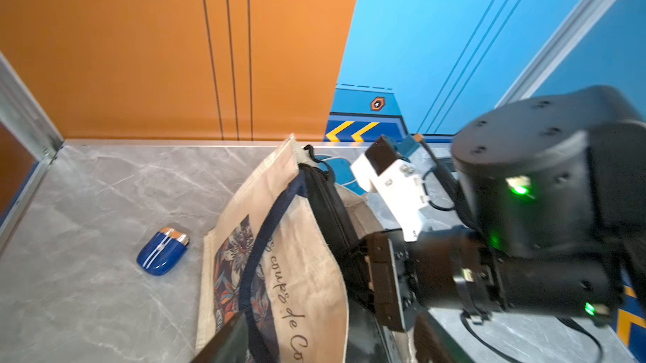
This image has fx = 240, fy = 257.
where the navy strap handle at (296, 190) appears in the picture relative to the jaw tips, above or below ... above
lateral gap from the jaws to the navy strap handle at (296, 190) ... 3.6 centimeters to the left
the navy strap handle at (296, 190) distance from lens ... 23.1 centimeters
